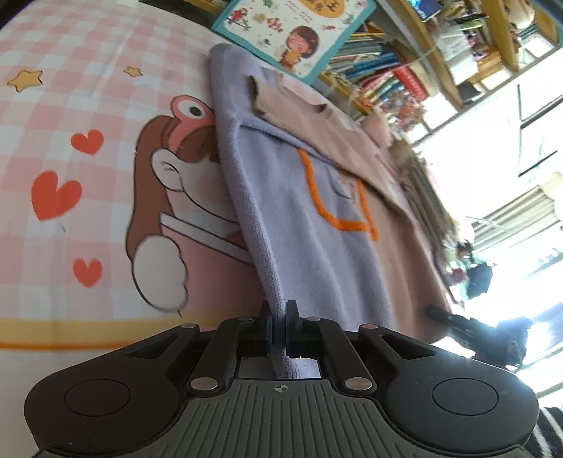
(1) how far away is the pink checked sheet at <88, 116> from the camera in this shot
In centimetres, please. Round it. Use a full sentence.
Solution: In camera coordinates, the pink checked sheet at <88, 116> has a depth of 14 centimetres.
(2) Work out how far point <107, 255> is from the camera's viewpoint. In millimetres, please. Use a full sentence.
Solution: In camera coordinates, point <107, 255> has a depth of 120 millimetres.
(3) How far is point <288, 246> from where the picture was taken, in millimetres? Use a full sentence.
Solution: In camera coordinates, point <288, 246> has a depth of 196 millimetres.
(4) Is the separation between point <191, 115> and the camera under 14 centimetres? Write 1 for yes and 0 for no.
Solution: 0
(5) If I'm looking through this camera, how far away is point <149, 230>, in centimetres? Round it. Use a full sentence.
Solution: In this image, the depth of point <149, 230> is roughly 14 centimetres.
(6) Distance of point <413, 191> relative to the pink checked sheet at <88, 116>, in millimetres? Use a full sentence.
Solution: The 3D distance between the pink checked sheet at <88, 116> and point <413, 191> comes to 720 millimetres.
